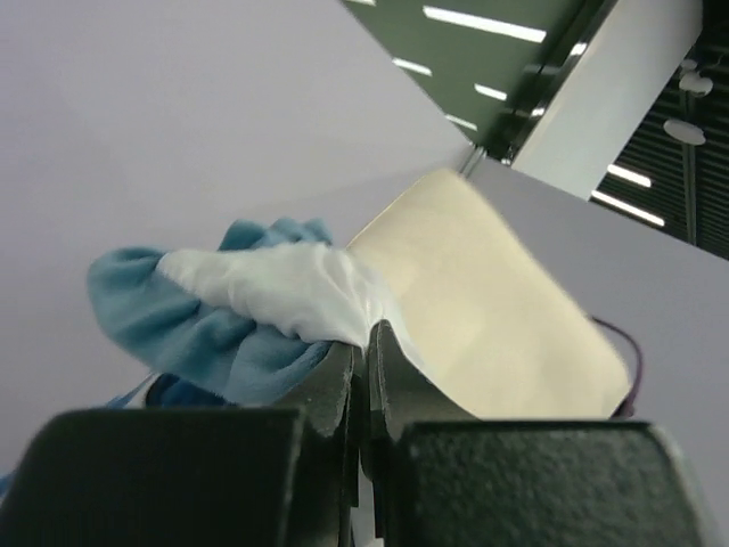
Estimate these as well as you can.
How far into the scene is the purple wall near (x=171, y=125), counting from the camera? 58.1cm
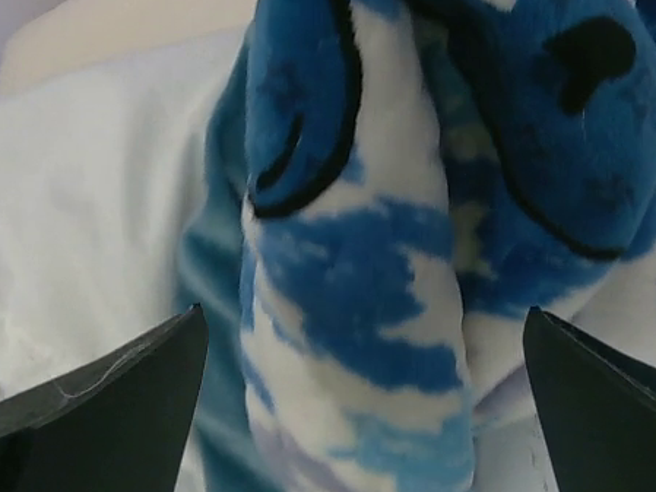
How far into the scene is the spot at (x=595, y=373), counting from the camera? 10.0cm
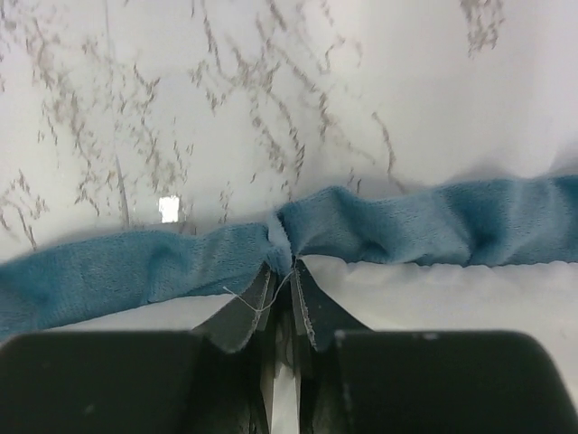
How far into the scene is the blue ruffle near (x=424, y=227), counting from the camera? 14.5cm
